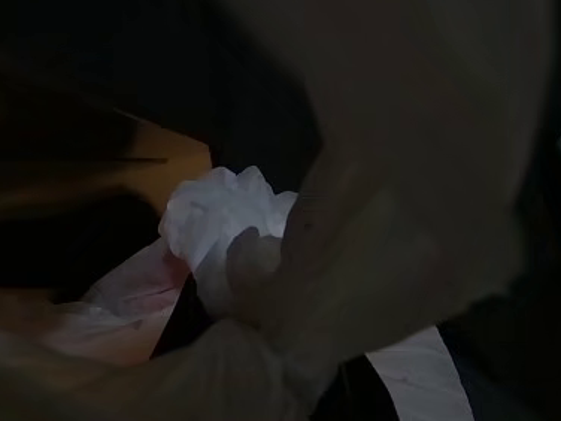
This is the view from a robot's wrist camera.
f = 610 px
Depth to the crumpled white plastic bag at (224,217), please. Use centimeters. 10.2 centimeters
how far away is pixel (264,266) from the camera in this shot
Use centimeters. 8.0 centimeters
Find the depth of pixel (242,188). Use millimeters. 111 millimeters
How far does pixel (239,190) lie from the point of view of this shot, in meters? 0.110 meters
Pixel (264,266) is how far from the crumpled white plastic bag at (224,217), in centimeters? 2.4 centimeters
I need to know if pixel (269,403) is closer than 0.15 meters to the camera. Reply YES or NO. YES
